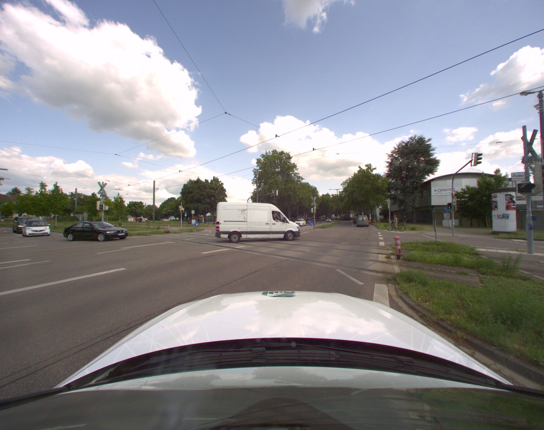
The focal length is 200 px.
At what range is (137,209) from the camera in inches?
3067

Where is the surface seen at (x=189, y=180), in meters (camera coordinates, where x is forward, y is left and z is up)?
(53.70, 22.76, 8.74)

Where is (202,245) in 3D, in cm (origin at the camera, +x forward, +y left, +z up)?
(1129, 405, -175)

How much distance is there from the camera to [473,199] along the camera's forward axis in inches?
1122

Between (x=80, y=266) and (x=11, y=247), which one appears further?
(x=11, y=247)

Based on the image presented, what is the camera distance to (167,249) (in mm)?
9817

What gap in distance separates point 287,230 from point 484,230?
83.0 feet

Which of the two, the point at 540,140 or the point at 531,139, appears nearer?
the point at 531,139

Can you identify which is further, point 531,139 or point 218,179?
point 218,179

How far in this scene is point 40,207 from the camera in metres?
33.4

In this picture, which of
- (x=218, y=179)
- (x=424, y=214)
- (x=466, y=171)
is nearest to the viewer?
(x=466, y=171)

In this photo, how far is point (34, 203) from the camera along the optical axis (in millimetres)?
33010

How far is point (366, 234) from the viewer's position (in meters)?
18.0

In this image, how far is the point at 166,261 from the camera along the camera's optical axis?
691 centimetres

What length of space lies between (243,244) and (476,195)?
108ft

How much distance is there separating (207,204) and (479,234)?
4949 centimetres

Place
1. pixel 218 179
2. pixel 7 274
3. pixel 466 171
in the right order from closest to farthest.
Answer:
pixel 7 274
pixel 466 171
pixel 218 179

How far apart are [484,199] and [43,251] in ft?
137

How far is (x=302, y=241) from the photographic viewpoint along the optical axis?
12978 millimetres

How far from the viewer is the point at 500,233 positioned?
1558 cm

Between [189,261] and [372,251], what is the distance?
7.69 metres

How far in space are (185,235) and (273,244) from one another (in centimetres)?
1097

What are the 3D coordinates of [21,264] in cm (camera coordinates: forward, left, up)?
(665, 831, -165)
